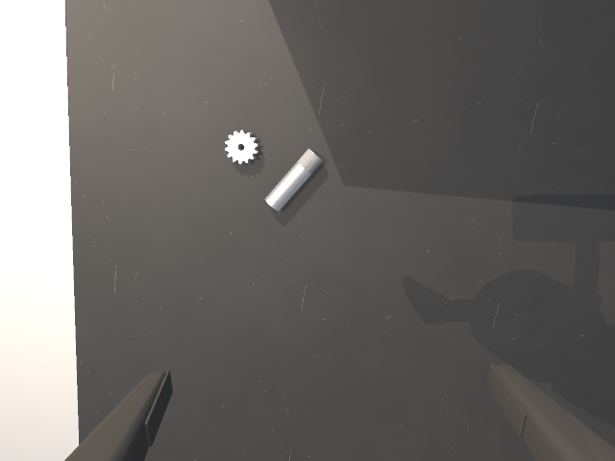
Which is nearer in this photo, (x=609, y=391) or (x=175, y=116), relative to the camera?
(x=175, y=116)

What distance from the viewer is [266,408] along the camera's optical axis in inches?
18.38

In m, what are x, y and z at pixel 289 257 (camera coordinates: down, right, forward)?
(0.028, -0.018, 0.430)

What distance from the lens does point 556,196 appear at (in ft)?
1.33

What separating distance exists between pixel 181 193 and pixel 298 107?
0.14 meters

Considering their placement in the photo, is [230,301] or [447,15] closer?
[447,15]

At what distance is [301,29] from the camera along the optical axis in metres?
0.38

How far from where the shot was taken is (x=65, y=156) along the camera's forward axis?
108.0cm

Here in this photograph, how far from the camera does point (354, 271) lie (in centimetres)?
43.0

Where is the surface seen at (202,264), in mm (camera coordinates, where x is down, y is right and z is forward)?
(35, -109, 435)

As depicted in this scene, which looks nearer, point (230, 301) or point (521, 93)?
point (521, 93)

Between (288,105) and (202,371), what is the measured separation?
29.7 centimetres

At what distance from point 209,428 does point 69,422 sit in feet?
3.38

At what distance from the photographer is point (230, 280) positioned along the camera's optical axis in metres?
0.44

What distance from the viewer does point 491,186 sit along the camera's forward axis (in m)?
0.41

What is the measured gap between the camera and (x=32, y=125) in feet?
3.50

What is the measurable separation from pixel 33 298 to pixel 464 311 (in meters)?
1.19
